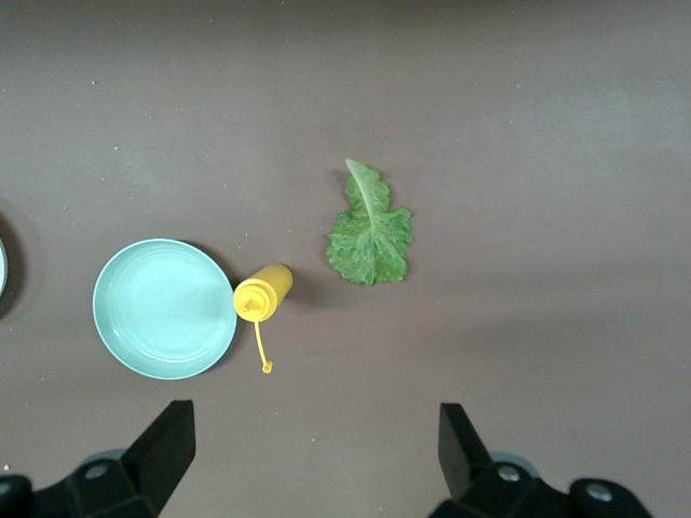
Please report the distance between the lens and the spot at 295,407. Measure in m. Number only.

0.613

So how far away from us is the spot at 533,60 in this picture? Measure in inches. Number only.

21.4

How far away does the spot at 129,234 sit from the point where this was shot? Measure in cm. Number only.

58.0

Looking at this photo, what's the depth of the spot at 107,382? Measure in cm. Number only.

61.1

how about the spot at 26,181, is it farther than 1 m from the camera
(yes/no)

no

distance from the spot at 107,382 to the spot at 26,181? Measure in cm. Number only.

30.5

